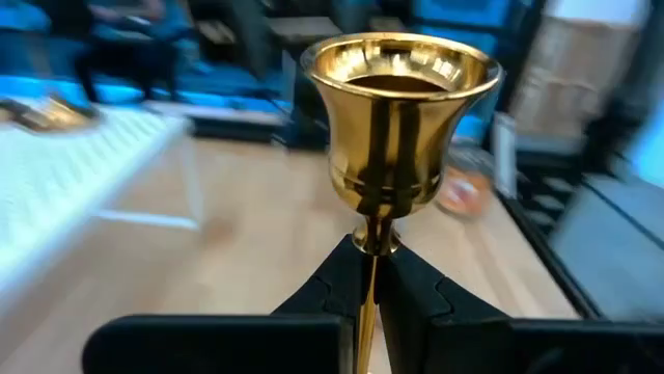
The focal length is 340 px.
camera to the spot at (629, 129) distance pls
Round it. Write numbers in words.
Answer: twenty-six inches
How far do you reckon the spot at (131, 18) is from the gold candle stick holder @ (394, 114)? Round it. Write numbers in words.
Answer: one hundred two inches
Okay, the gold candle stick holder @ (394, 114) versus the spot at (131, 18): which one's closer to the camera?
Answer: the gold candle stick holder @ (394, 114)
